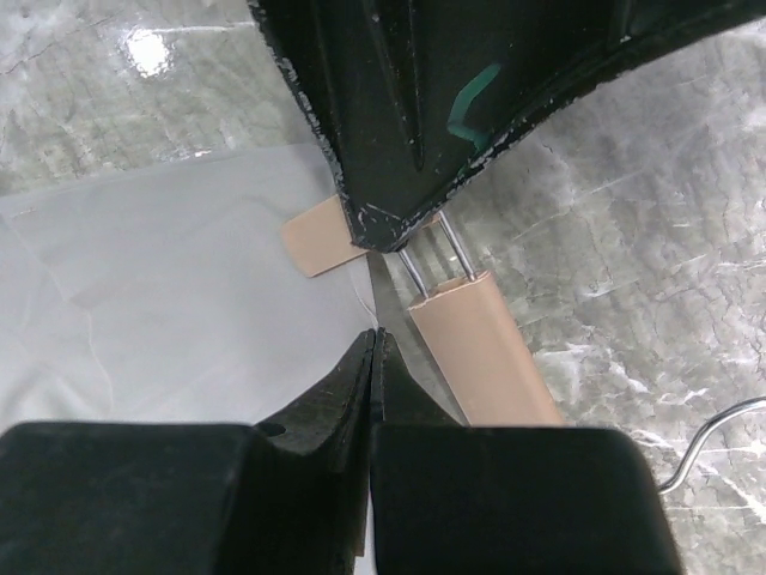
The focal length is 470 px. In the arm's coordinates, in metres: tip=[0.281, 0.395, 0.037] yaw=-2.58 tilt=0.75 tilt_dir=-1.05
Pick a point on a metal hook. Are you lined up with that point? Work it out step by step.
Metal hook: pixel (679, 478)
Where the gripper would land if it went straight down: (375, 327)
Gap right in the picture ~ 0.122 m
Gap up in the picture ~ -0.064 m
Picture right, in the arm's axes = (cos(yaw), sin(yaw)) = (cos(-2.58), sin(-2.58)) = (-0.846, -0.533)
Picture up, in the arm's axes = (-sin(yaw), cos(yaw)) = (0.533, -0.846)
Move = gap right * picture right + gap up * picture up = 0.122 * (-0.846, -0.533) + (-0.064) * (0.533, -0.846) = (-0.137, -0.011) m
Target = tip + move = (0.281, 0.395) + (-0.137, -0.011) = (0.144, 0.384) m
Distance to move = sqrt((-0.137)**2 + (-0.011)**2) = 0.137 m
Lined up (within 0.02 m)? 0.137 >= 0.02, so no
